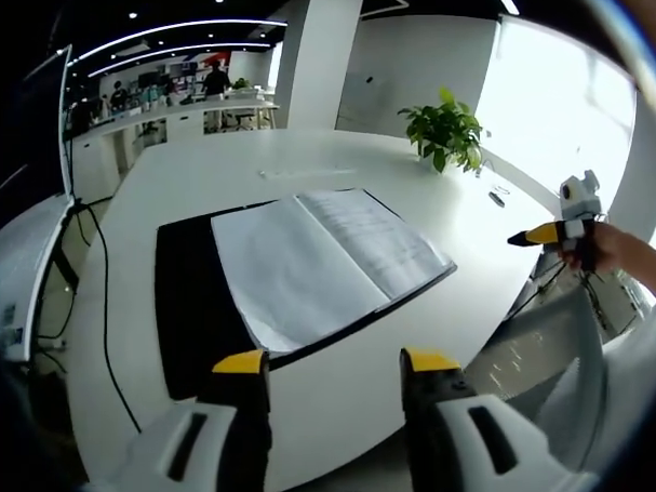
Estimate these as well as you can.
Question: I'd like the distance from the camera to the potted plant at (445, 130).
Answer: 728 mm

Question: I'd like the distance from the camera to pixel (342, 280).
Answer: 314 mm

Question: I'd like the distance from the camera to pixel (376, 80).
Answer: 2674 mm

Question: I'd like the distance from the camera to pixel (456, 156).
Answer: 833 mm

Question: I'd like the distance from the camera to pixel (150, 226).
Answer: 345 mm

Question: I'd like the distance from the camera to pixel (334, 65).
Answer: 2264 mm

